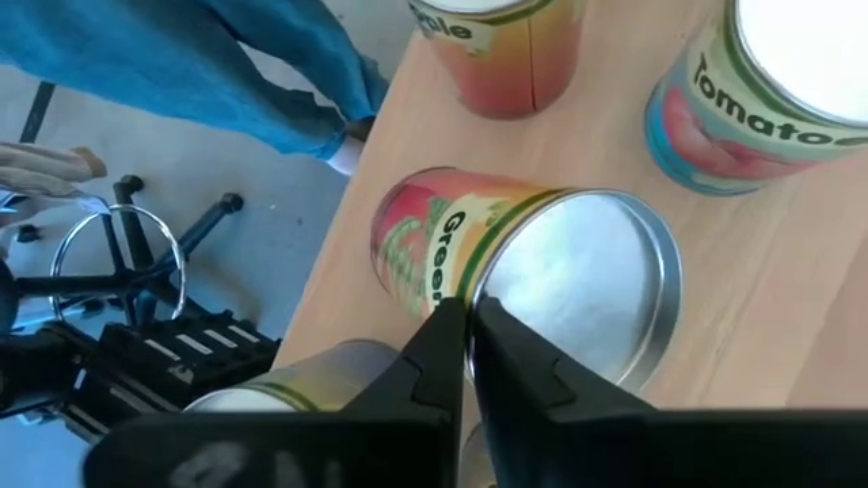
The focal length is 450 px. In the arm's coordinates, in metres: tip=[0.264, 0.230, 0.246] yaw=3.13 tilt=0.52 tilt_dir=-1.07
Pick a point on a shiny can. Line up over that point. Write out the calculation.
Shiny can: pixel (564, 251)
Spot straight below the gripper: (517, 301)
Offset right in the image ≈ 0.022 m
Offset up in the image ≈ 0.017 m
Image right, in the arm's axes = (cos(yaw), sin(yaw)) = (cos(3.13), sin(3.13)) = (-1.000, 0.012)
Image up, in the arm's axes = (-sin(yaw), cos(yaw)) = (-0.012, -1.000)
Move = offset right × image right + offset up × image up = 0.022 × (-1.000, 0.012) + 0.017 × (-0.012, -1.000) = (-0.022, -0.017) m
New position = tip + move = (0.264, 0.230) + (-0.022, -0.017) = (0.242, 0.213) m
Distance to move = √((-0.022)² + (-0.017)²) = 0.028 m
Lined up already (within 0.02 m)? 0.028 ≥ 0.02, so no
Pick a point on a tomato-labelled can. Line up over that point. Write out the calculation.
Tomato-labelled can: pixel (757, 110)
Spot straight below the gripper: (517, 301)
Offset right in the image ≈ 0.073 m
Offset up in the image ≈ 0.055 m
Image right, in the arm's axes = (cos(yaw), sin(yaw)) = (cos(3.13), sin(3.13)) = (-1.000, 0.012)
Image up, in the arm's axes = (-sin(yaw), cos(yaw)) = (-0.012, -1.000)
Move = offset right × image right + offset up × image up = 0.073 × (-1.000, 0.012) + 0.055 × (-0.012, -1.000) = (-0.074, -0.054) m
New position = tip + move = (0.264, 0.230) + (-0.074, -0.054) = (0.190, 0.176) m
Distance to move = √((-0.074)² + (-0.054)²) = 0.092 m
Lined up already (within 0.02 m)? 0.092 ≥ 0.02, so no
